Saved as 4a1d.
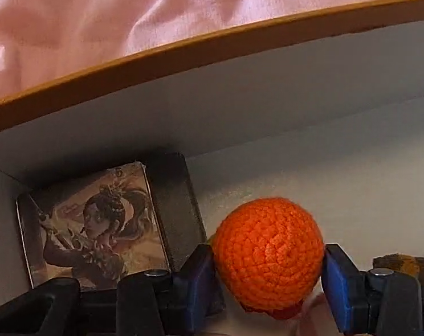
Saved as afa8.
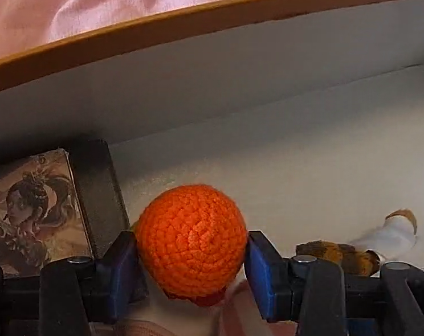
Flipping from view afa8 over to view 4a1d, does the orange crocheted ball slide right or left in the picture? right
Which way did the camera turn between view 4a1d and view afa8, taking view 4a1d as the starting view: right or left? right
